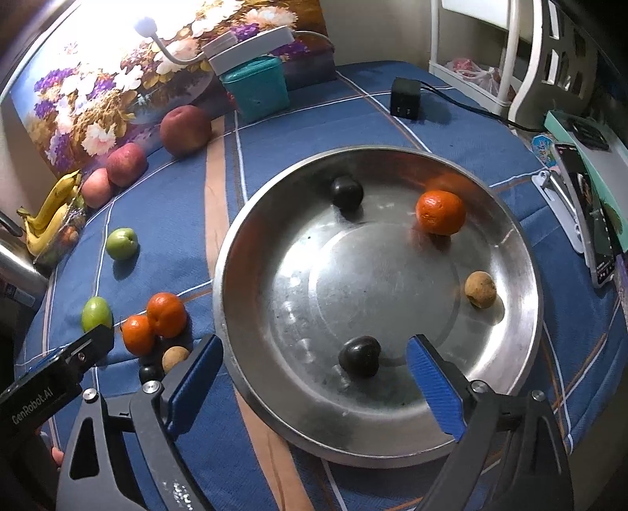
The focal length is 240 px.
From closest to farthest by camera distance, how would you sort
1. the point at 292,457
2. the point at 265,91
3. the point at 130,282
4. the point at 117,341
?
the point at 292,457, the point at 117,341, the point at 130,282, the point at 265,91

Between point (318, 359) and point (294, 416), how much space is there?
0.144 ft

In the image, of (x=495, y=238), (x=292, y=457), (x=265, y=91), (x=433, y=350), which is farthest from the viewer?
(x=265, y=91)

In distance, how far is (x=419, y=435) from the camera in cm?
10.5

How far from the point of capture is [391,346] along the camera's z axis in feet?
0.485

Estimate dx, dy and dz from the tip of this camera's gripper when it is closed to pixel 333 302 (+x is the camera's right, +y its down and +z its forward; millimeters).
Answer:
(13, -14, 38)

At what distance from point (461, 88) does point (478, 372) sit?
507 mm

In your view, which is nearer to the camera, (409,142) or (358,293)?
(358,293)

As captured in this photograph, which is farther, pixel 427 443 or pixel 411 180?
pixel 411 180

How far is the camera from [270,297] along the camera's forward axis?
0.174 m

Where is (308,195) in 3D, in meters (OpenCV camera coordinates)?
(-0.004, -0.062, 0.193)

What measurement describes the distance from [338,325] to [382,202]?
0.359ft

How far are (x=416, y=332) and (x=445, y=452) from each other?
0.083 m

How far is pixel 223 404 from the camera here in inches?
5.78

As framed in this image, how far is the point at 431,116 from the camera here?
242mm

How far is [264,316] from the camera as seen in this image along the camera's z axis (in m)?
0.166

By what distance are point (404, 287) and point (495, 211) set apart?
0.099m

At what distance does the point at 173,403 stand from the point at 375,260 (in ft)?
0.510

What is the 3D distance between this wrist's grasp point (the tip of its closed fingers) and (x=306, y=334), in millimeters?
33

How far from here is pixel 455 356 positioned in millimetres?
135

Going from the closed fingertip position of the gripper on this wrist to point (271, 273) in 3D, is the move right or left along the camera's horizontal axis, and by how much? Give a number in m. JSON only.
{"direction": "left", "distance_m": 0.032}

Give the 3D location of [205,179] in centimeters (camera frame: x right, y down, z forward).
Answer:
(-12.4, -10.5, 24.4)

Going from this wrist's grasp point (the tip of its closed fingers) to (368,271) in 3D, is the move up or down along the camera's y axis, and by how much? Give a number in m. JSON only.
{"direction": "up", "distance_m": 0.036}

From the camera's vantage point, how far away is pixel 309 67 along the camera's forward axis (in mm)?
290

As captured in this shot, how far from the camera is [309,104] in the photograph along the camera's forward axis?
0.284m

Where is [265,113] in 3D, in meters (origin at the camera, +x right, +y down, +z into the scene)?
(-0.067, -0.219, 0.282)

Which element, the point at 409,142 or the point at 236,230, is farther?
the point at 409,142
